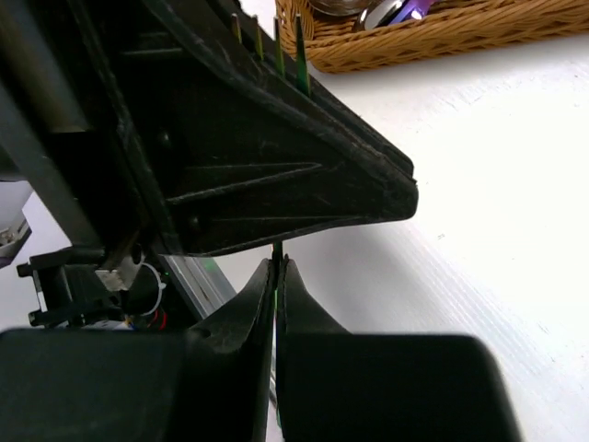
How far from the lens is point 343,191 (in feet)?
0.380

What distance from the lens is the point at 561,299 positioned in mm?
275

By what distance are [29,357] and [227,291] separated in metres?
0.398

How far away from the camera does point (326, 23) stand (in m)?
0.365

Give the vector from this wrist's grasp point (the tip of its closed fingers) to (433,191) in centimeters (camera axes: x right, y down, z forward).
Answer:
(13.0, -4.8, 17.2)

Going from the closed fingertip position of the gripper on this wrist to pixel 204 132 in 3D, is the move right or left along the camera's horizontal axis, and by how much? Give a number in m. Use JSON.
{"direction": "left", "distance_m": 0.019}

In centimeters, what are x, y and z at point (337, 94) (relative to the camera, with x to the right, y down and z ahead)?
(4.3, -13.5, 36.7)

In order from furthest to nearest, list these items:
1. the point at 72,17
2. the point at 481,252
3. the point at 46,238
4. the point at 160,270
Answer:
1. the point at 46,238
2. the point at 160,270
3. the point at 481,252
4. the point at 72,17

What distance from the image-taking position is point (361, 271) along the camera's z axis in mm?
347

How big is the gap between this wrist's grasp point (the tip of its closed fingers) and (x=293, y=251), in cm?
23.1

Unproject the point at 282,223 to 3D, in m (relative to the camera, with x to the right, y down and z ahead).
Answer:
(-0.004, -0.001, 0.123)

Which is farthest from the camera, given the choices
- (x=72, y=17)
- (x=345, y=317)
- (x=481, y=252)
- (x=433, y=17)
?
(x=345, y=317)

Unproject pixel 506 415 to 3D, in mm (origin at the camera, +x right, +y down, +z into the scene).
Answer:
(18, 16, 30)

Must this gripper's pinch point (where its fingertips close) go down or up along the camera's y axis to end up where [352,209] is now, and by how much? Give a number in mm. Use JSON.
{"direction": "up", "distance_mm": 22}

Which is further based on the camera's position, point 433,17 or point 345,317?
point 345,317

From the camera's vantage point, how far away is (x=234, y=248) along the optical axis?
120 millimetres

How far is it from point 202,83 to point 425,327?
0.963ft

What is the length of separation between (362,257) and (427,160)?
0.107 m

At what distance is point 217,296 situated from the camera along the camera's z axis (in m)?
0.430

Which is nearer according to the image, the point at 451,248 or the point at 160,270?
the point at 451,248

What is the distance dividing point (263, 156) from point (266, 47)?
3.2 cm

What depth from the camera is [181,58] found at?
0.083 m

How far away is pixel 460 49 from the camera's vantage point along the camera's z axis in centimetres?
30.5

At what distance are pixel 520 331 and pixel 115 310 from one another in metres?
0.364

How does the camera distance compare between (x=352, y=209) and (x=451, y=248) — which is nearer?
(x=352, y=209)

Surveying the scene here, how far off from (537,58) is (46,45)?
0.345 metres

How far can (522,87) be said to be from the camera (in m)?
0.293
